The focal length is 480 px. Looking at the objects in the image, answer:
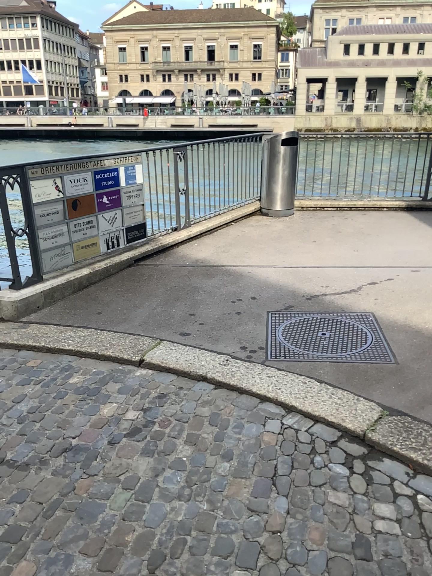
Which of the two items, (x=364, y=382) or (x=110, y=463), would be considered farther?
(x=364, y=382)

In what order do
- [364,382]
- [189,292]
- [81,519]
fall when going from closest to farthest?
[81,519] < [364,382] < [189,292]

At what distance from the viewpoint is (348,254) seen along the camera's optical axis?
15.9ft

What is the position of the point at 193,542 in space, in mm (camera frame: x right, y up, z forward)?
(-82, -986, 1807)

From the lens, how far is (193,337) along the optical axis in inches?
138

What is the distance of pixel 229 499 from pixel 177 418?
2.19 ft

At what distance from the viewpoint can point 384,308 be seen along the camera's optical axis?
3.78 m

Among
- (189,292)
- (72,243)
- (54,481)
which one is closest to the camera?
(54,481)

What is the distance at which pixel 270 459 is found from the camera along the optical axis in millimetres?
2271

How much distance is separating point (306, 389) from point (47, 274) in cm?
261

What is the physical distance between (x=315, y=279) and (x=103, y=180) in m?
2.27

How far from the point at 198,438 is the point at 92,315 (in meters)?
1.80

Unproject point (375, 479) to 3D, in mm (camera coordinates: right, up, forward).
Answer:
(721, -887, 2143)

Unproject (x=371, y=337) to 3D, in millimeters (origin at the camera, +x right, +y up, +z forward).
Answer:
(1099, -393, 3361)

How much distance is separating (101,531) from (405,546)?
3.81 ft

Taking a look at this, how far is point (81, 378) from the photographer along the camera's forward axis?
308 cm

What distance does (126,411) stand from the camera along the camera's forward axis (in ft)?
8.82

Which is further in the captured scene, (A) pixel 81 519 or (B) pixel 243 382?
(B) pixel 243 382

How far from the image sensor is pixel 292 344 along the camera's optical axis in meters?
3.33

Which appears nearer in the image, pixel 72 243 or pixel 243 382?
pixel 243 382

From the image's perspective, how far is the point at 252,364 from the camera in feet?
10.2

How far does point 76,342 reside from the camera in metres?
3.51

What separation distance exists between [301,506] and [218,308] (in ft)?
6.92
